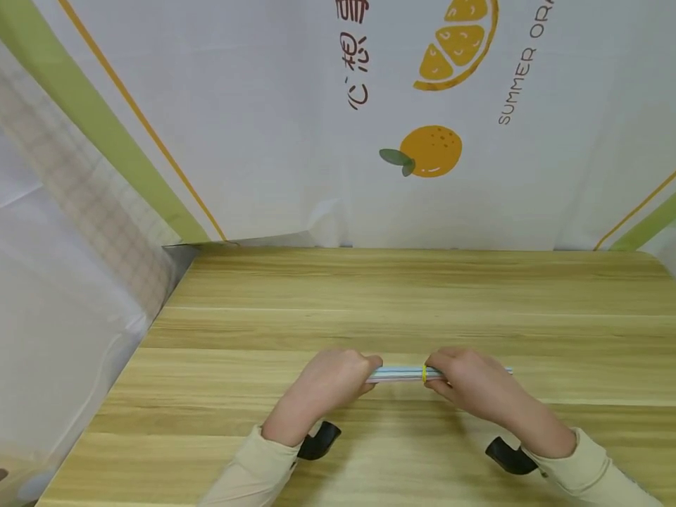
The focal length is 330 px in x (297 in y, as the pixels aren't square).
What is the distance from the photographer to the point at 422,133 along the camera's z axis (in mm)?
469

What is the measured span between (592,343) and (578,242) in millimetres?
264

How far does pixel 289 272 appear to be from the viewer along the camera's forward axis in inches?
27.37

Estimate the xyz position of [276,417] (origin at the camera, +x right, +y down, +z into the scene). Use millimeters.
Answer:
(-62, 190, 357)

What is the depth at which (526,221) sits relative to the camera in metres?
0.63

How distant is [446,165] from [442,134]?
0.205ft

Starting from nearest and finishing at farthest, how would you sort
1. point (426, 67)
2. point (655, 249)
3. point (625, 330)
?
point (426, 67), point (625, 330), point (655, 249)

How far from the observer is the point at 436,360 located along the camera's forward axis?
0.40 metres

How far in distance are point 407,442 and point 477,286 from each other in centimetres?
33.4

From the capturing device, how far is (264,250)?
743mm

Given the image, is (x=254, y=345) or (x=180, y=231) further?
(x=180, y=231)

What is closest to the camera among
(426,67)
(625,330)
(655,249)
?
(426,67)

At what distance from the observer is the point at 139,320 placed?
61.2cm

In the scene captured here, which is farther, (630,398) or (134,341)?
(134,341)

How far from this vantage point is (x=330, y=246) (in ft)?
2.43

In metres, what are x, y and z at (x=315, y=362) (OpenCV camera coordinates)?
(-0.026, 0.145, 0.402)

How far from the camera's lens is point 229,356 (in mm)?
581

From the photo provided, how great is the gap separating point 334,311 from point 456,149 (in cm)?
37.6

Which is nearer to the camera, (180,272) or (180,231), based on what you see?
(180,231)

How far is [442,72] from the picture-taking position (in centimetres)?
39.8

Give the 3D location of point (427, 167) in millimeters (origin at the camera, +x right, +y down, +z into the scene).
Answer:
(145, -156, 524)

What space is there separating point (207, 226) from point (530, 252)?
66.6cm

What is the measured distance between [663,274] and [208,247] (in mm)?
948
